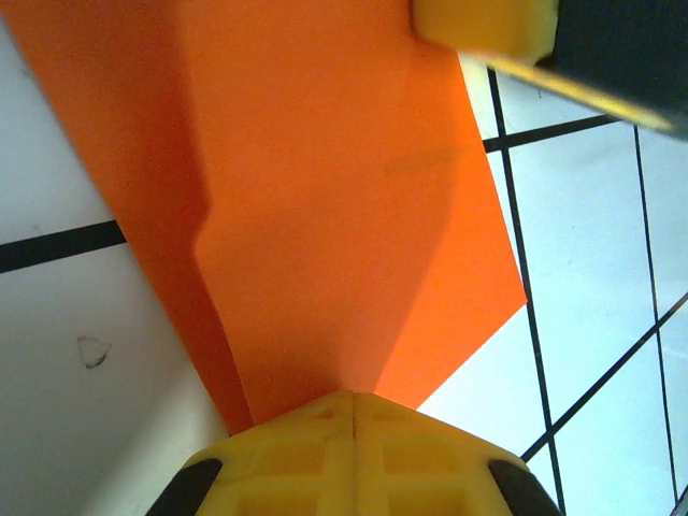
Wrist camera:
Query: fingertips to the paper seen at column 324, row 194 under 20 mm?
Options: No | Yes
Result: No
